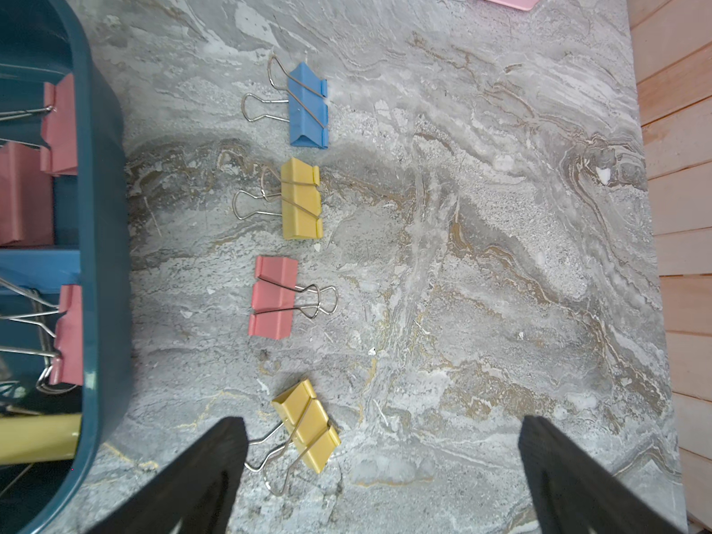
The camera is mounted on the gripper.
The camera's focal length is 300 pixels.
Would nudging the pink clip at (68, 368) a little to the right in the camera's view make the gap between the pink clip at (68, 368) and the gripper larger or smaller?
smaller
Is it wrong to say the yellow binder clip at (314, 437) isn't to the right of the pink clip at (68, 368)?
yes
